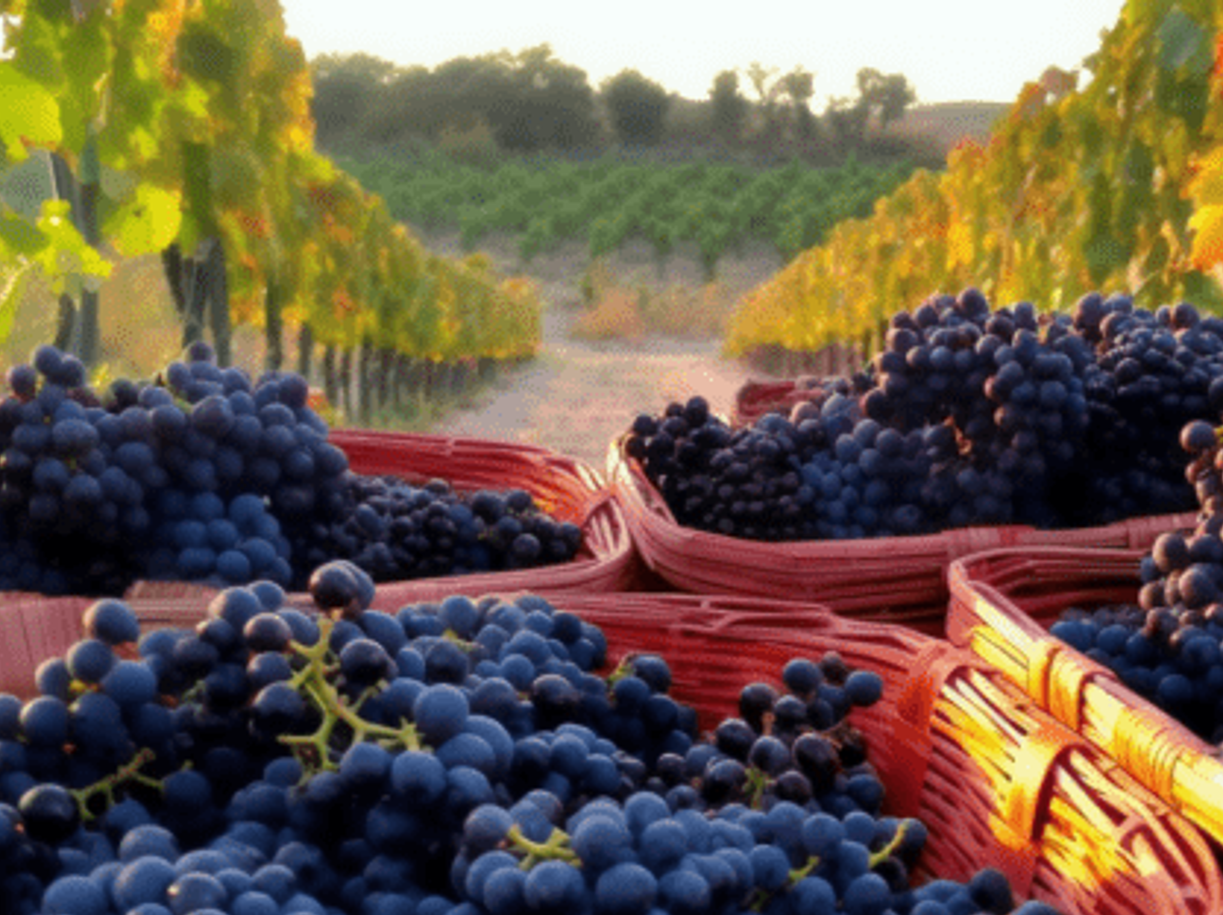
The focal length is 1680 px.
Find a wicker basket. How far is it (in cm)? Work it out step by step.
Pixel: (840, 561)
Edges: (640, 549), (1180, 526)
Size in pixels = √((1180 - 640)² + (549 - 526)²) = 540 px
True size ≈ 34.0 cm
Depth = focal length · true size / size in pixels = 1680 · 34.0 / 540 = 105.8 cm
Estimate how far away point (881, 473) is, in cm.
111.9
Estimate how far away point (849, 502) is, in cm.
112.3
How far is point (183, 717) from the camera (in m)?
0.842
